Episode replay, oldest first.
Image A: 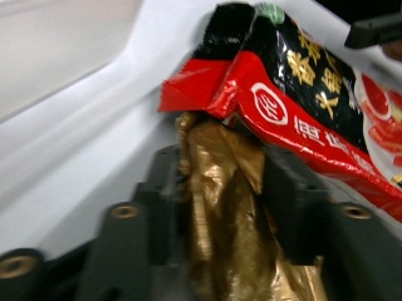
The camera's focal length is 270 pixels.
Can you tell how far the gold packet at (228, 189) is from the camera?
Maybe 8.8 centimeters.
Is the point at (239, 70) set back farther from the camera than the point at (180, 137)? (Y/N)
Y.
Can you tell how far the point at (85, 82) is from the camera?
It's 13.4 centimeters away.
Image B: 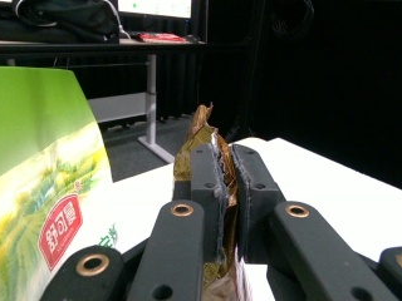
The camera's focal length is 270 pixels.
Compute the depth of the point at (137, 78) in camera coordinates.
It's roughly 180.3 centimeters from the lens.
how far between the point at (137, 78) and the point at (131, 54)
Straight line: 78.2 centimeters.
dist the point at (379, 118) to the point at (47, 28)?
About 130.5 centimeters, straight-line.
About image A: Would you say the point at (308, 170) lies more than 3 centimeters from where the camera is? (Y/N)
Y.
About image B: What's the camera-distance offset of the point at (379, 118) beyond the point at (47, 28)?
20.4 centimeters farther.
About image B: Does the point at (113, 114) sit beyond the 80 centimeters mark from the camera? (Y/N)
Y.
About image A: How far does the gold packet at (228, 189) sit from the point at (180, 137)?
About 3.0 centimeters.
